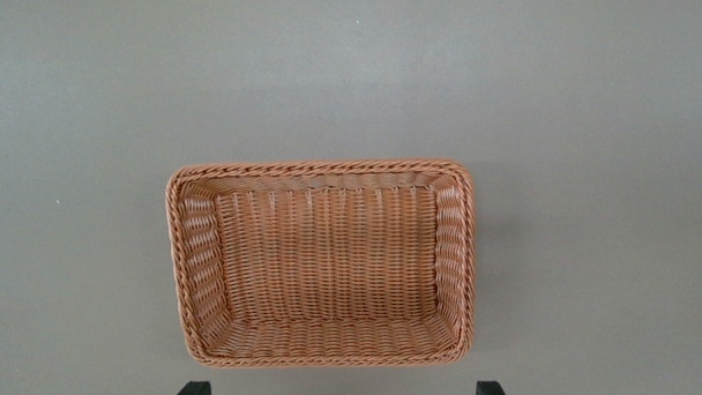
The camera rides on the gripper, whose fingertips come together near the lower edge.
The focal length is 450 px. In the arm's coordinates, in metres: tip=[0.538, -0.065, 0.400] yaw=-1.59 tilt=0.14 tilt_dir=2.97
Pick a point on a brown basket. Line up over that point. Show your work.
Brown basket: at (322, 166)
Where the gripper would land: (370, 201)
Gap right in the picture ≈ -0.049 m
Gap up in the picture ≈ 0.048 m
Picture right, in the arm's axes = (cos(yaw), sin(yaw)) = (cos(-1.59), sin(-1.59)) = (-0.019, -1.000)
Picture up, in the arm's axes = (-sin(yaw), cos(yaw)) = (1.000, -0.019)
Move = gap right × picture right + gap up × picture up = -0.049 × (-0.019, -1.000) + 0.048 × (1.000, -0.019) = (0.049, 0.048) m
Goal = tip + move = (0.538, -0.065) + (0.049, 0.048) = (0.587, -0.017) m
Distance to move = √(0.049² + 0.048²) = 0.069 m
Lined up already (within 0.02 m)? 0.069 ≥ 0.02, so no
